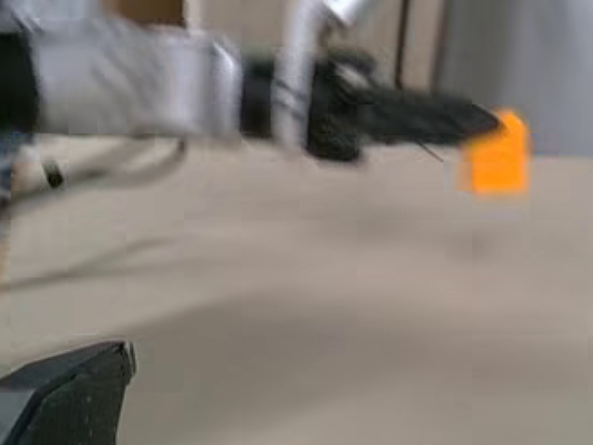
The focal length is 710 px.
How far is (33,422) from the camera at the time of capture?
71 millimetres

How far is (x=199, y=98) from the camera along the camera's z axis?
0.378 m

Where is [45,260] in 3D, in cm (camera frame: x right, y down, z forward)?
(-14.4, 2.3, 42.0)

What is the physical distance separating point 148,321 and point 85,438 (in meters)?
0.281

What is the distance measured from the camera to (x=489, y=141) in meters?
0.418

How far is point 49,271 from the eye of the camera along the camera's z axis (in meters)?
0.406

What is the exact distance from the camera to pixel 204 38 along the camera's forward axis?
0.380 metres

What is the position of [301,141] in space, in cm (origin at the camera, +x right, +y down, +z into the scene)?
(0.3, -4.3, 39.5)

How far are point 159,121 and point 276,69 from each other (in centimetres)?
6.8

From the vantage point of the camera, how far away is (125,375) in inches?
4.09

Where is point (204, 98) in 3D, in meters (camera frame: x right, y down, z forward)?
(-0.047, -0.063, 0.379)

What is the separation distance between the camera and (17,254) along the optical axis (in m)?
0.424

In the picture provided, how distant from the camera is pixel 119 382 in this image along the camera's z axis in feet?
0.327

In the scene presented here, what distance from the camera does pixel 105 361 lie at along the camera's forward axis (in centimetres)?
9.5
